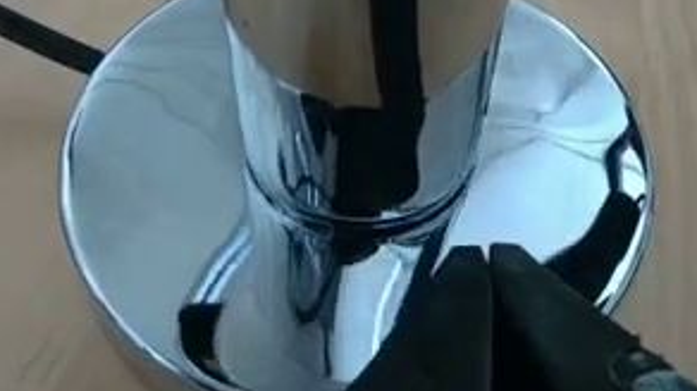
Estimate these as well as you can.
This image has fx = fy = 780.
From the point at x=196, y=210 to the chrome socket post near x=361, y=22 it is 0.057 meters.
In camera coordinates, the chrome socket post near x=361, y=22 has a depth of 0.079 meters.
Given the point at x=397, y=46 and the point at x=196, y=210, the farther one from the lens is the point at x=196, y=210.
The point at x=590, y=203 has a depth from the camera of 0.128 meters.
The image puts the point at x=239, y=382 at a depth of 0.111 meters.
